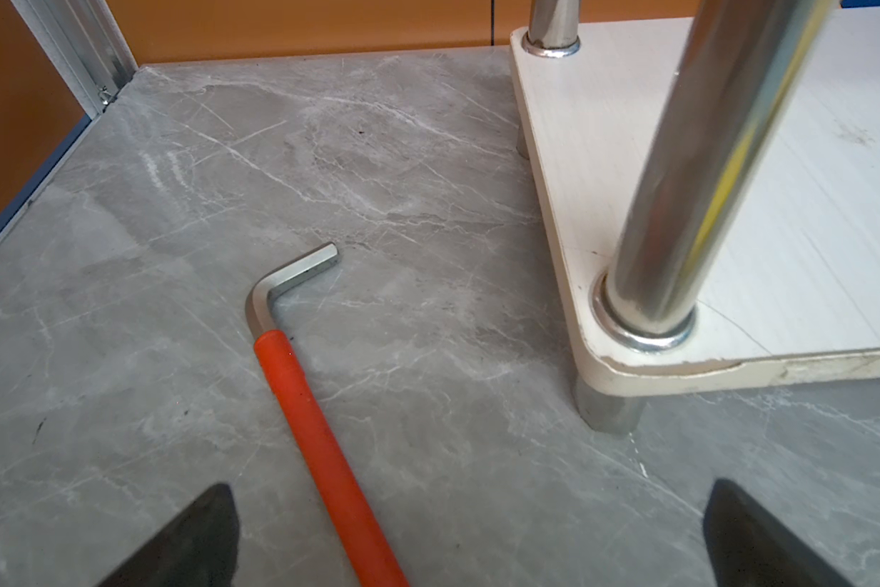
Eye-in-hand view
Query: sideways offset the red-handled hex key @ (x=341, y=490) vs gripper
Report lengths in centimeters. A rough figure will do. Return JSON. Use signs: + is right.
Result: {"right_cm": -4}
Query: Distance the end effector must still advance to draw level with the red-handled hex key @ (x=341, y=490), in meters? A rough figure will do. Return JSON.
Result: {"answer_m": 0.05}
